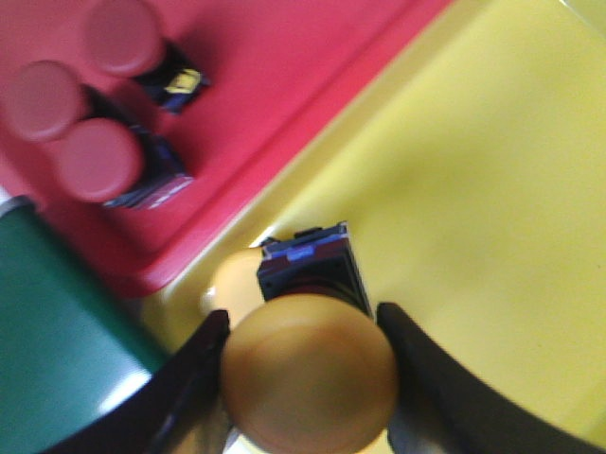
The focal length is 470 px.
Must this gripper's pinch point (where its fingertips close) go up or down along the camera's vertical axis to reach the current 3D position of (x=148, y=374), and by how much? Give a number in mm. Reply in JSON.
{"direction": "down", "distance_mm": 41}

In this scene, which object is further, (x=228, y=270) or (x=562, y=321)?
(x=562, y=321)

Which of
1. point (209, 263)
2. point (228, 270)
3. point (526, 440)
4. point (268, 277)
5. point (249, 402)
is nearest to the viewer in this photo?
point (526, 440)

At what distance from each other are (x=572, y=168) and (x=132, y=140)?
24.2cm

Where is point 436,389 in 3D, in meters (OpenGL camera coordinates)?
(0.022, -0.028, -0.075)

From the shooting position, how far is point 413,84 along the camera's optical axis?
28.1 centimetres

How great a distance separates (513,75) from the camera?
0.28 metres

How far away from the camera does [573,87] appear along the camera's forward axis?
275mm

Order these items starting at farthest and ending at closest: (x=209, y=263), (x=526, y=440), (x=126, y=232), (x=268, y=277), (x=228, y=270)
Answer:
(x=126, y=232) → (x=209, y=263) → (x=228, y=270) → (x=268, y=277) → (x=526, y=440)

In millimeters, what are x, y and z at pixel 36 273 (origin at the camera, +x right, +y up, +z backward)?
(-124, -27, -222)

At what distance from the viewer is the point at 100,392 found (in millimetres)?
218

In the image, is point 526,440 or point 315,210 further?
point 315,210

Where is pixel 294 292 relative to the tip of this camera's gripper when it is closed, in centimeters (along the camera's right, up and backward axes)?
(-0.4, 1.4, 0.9)

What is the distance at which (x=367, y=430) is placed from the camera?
89 mm

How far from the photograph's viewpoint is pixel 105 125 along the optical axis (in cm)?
21.6

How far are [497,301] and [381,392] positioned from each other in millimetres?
209

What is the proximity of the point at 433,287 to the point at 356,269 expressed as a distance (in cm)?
16.3

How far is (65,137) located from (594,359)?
30.4cm

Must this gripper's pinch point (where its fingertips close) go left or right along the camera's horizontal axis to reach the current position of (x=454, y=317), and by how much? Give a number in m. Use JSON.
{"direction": "right", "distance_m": 0.088}

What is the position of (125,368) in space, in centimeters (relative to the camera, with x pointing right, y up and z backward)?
(-8.1, -7.1, -21.8)

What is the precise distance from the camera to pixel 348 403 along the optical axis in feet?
0.29

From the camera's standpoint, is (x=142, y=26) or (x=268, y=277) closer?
(x=268, y=277)

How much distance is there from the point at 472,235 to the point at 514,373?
82 mm

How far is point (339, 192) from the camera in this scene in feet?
0.93

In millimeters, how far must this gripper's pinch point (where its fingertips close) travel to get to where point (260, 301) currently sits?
94

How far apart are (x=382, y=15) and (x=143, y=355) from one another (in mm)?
232

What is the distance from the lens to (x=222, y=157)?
28.7cm
